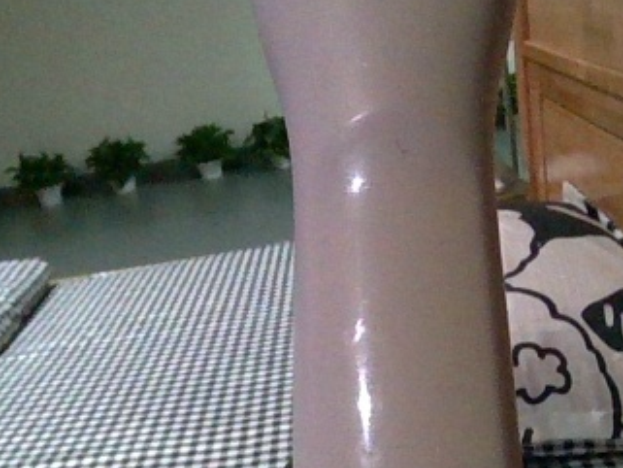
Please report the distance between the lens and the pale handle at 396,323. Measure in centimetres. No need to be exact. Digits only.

8

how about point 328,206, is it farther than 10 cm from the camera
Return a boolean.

false

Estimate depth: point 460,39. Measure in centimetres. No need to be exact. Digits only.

9

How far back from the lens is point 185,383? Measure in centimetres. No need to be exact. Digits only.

111

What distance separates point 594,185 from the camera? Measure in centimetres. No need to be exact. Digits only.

120

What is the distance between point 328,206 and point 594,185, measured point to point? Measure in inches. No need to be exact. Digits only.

47

